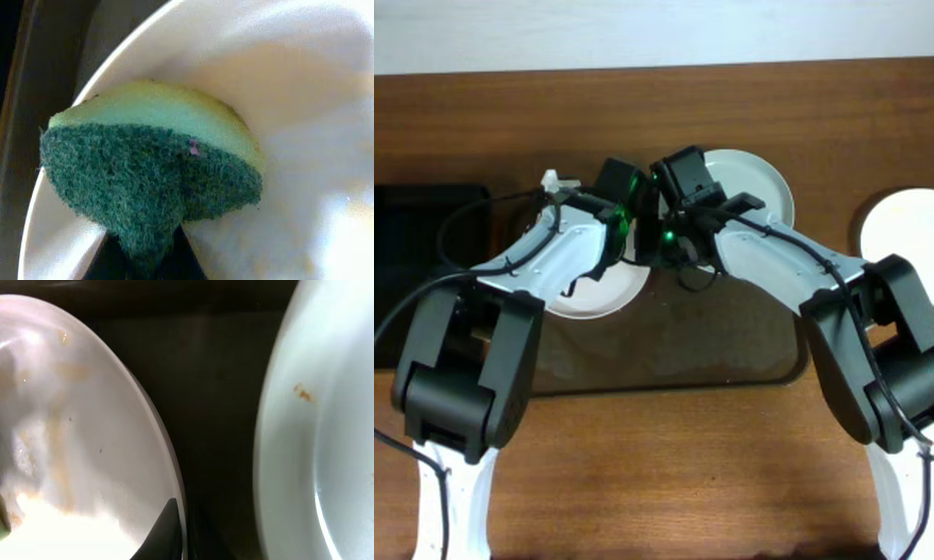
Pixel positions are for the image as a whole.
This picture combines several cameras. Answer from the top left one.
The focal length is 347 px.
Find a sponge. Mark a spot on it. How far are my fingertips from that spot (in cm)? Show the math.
Where the fingertips would meet: pixel (146, 226), depth ≈ 9.5 cm
Sponge: pixel (149, 177), depth ≈ 7.9 cm
Ahead = object depth − fingertip depth = 7.9 − 9.5 = -1.6 cm
Right of the fingertips ≈ 0.1 cm
Down from the fingertips ≈ -1.7 cm
Straight-line distance = √(ahead² + right² + down²) = √((-1.6)² + 0.1² + (-1.7)²) = 2.3 cm
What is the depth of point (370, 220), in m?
0.082
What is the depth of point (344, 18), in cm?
8.1
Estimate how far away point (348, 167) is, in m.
0.085
